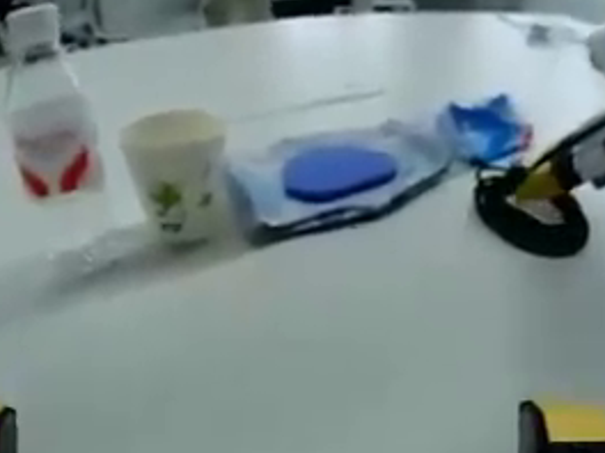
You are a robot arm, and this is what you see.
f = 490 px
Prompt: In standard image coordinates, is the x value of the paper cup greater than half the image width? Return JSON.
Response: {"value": "no"}

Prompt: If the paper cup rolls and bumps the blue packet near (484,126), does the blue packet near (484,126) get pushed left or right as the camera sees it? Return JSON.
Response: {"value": "right"}

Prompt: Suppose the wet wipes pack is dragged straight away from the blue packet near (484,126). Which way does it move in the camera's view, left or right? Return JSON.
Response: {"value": "left"}

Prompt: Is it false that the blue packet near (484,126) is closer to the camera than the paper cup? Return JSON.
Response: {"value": "yes"}

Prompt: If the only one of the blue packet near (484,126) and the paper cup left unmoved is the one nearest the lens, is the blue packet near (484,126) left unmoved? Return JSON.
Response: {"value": "no"}

